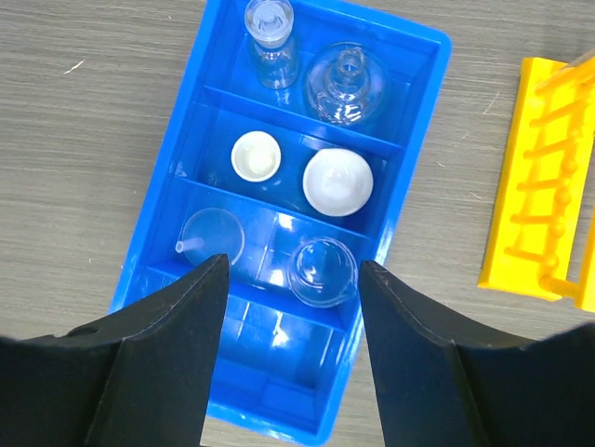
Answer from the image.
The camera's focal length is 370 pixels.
Input: left or right of the gripper, the yellow holed rack located at (548, 186)?
Output: Right, as far as I can tell.
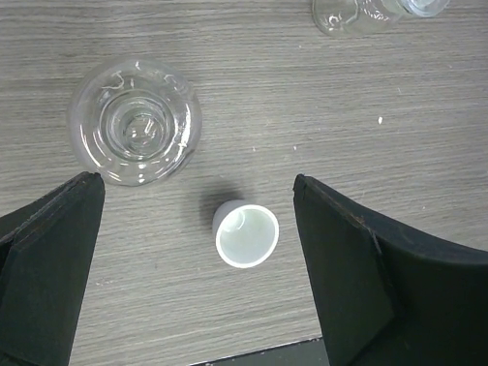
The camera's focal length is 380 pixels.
Input: left or right of the gripper, the white dish located at (246, 234)?
Output: Right, as far as I can tell.
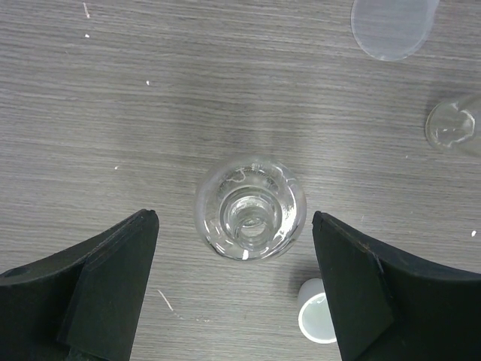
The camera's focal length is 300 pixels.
Input: left or right of the gripper, the small white dish located at (317, 320)?
Output: Right, as far as I can tell.
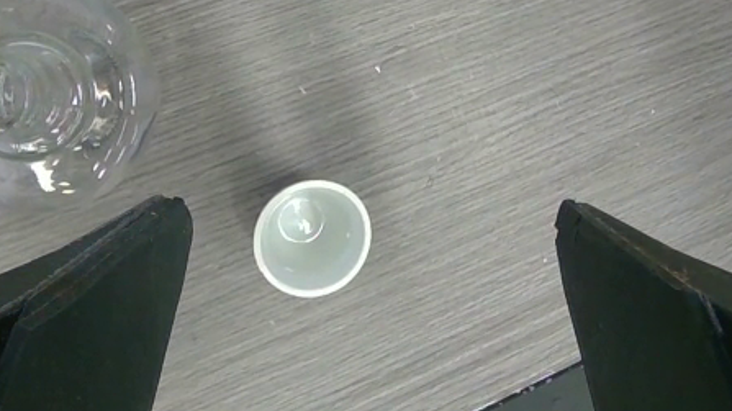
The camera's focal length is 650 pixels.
Input: left or right of the gripper, the small white dish located at (311, 238)?
Output: Left, as far as I can tell.
